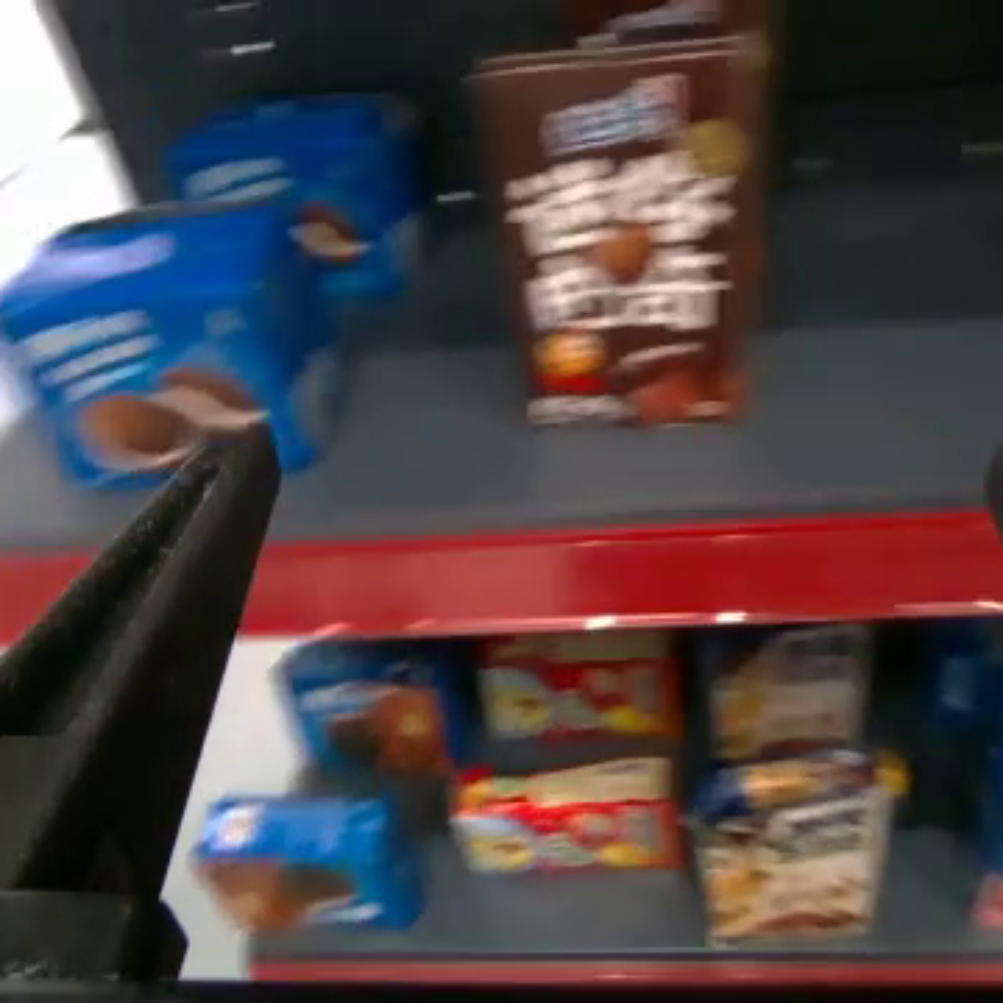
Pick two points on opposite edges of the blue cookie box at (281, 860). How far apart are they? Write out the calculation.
True size ≈ 14.3 cm
Opposite edges: (198, 857), (415, 865)
Size in pixels = √((415 - 198)² + (865 - 857)²) = 217 px
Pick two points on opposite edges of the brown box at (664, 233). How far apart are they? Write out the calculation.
True size ≈ 9.2 cm
Opposite edges: (506, 247), (758, 225)
Size in pixels = √((758 - 506)² + (247 - 225)²) = 253 px
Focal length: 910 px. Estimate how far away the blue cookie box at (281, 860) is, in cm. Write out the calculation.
Depth = focal length × true size / size in pixels = 910 × 14.3 / 217 = 60.0 cm
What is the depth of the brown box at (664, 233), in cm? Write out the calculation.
Depth = focal length × true size / size in pixels = 910 × 9.2 / 253 = 33.1 cm
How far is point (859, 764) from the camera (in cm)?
53.2
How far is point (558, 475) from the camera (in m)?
0.366
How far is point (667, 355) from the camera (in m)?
0.362
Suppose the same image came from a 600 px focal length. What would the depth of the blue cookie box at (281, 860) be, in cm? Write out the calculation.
Depth = focal length × true size / size in pixels = 600 × 14.3 / 217 = 39.5 cm
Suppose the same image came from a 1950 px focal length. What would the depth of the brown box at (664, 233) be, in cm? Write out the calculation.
Depth = focal length × true size / size in pixels = 1950 × 9.2 / 253 = 70.9 cm
